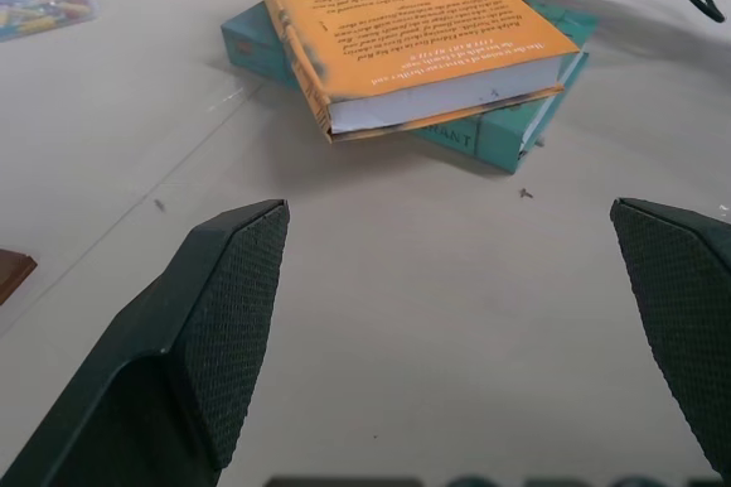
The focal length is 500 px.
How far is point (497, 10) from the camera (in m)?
0.321
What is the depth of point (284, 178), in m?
0.290
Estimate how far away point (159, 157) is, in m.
0.301
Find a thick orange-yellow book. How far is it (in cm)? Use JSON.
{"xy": [401, 38], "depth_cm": 29.6}
